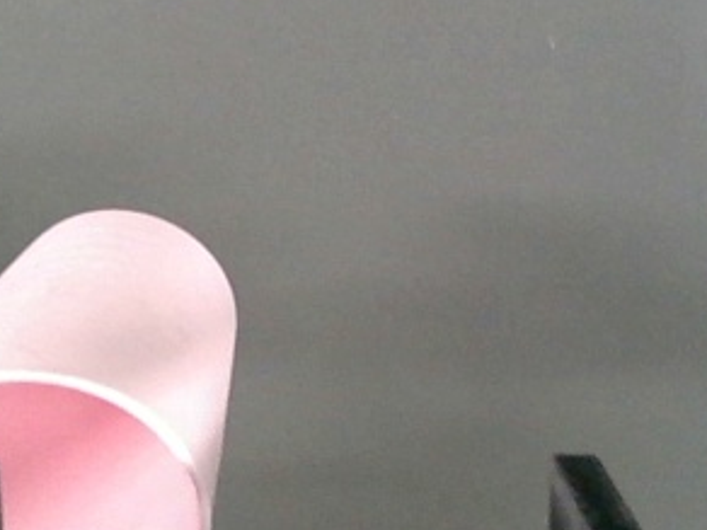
### How much distance separates the camera from the spot at [495, 286]?
Around 48.6 cm

### is the camera less than 70 cm away from the spot at [364, 410]
Reply YES or NO.
YES

### How far off is the spot at [364, 410] from the spot at [495, 286]?
Around 9.6 cm

